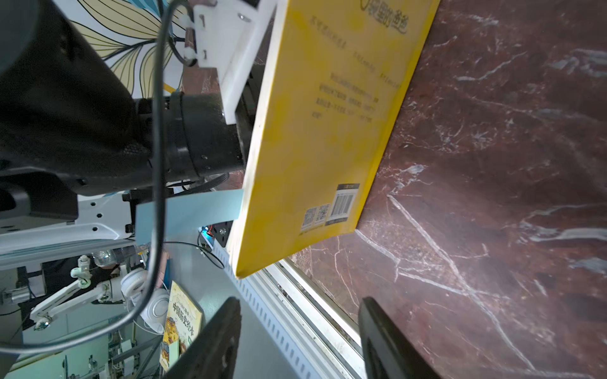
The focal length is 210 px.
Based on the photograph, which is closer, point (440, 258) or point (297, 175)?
point (297, 175)

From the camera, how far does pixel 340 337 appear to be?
254 millimetres

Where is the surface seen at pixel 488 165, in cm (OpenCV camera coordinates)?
(14.0, -1.4, 15.7)

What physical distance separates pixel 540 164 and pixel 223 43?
0.698ft

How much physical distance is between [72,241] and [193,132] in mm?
358

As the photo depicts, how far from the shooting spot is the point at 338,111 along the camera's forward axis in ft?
0.460

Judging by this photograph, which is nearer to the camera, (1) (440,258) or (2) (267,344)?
(1) (440,258)

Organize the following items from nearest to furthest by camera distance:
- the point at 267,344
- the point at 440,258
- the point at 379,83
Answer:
the point at 379,83 → the point at 440,258 → the point at 267,344

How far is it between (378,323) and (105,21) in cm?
71.9

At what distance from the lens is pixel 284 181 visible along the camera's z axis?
13.2cm

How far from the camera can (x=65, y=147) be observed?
91 mm

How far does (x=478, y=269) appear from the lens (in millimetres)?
164

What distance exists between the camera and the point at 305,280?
28.9 cm

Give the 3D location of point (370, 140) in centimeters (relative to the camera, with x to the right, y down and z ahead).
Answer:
(6.2, -3.7, 18.3)

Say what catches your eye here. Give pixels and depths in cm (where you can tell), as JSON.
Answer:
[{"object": "sticky note", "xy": [190, 213]}, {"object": "yellow cover", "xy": [321, 131], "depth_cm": 13.7}]

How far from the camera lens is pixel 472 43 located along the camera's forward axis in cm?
15.9

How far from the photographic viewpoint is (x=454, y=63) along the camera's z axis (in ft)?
0.549

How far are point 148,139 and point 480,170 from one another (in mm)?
232
